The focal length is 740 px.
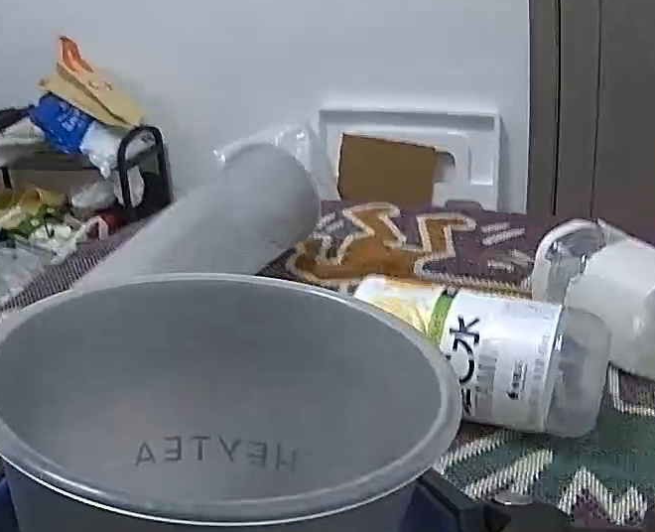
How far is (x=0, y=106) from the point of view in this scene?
6.919 ft

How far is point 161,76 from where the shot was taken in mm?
1941

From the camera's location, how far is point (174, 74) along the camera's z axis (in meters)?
1.925

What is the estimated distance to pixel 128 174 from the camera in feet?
6.134

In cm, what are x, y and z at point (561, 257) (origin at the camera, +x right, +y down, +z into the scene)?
(13.2, -0.5, 40.4)

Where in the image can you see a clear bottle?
[631, 296]

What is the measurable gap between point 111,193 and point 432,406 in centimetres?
186.3

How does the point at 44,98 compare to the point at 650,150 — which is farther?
the point at 44,98

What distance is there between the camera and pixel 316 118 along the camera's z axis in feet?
6.059

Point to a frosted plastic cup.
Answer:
(209, 484)

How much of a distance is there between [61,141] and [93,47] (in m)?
0.320

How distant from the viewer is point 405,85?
1.777m

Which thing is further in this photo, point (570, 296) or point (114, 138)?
point (114, 138)

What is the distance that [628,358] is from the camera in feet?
1.223

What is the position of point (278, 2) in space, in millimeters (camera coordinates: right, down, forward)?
(-109, -660, 1775)

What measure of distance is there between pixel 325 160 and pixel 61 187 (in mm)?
777

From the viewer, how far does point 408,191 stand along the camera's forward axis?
177.1 centimetres

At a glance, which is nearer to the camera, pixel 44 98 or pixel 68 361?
pixel 68 361

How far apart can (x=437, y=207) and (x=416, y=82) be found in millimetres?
1222
